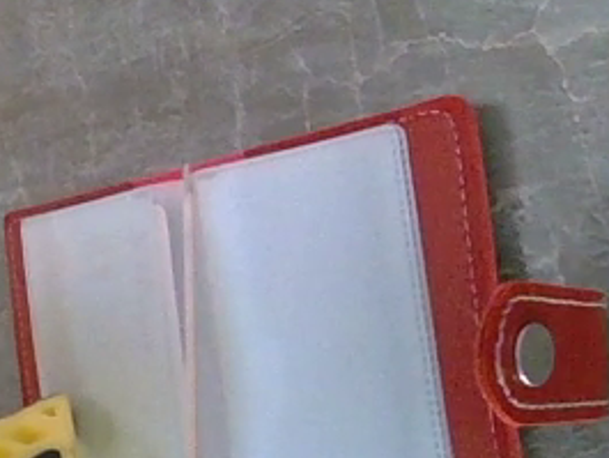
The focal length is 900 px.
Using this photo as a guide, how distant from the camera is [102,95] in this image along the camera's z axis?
256mm

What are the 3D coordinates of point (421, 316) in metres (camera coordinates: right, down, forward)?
(0.023, 0.017, 0.182)

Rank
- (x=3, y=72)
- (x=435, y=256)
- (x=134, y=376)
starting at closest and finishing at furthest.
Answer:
(x=435, y=256) → (x=134, y=376) → (x=3, y=72)

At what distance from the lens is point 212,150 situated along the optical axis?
9.01 inches

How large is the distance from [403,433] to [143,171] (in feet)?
0.344

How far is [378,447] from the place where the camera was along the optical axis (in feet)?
0.618

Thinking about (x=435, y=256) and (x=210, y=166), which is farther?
(x=210, y=166)

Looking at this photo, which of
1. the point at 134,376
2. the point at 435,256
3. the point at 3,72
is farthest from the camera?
the point at 3,72

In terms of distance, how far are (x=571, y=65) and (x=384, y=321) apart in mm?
60

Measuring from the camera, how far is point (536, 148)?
0.177 meters

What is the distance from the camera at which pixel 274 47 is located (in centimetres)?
21.7

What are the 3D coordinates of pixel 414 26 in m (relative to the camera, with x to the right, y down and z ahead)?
(0.023, -0.042, 0.193)

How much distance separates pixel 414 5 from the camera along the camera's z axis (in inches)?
7.62

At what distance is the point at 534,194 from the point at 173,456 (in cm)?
10.6

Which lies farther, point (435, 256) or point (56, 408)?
point (56, 408)

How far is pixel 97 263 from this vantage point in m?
0.228

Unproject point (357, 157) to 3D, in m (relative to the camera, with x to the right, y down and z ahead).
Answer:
(0.011, -0.015, 0.191)

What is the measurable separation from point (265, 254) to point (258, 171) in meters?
0.019

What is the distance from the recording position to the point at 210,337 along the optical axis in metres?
0.209

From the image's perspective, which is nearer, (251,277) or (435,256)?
(435,256)

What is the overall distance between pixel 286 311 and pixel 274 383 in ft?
0.055

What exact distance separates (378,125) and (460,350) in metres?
0.050

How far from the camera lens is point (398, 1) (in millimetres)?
196
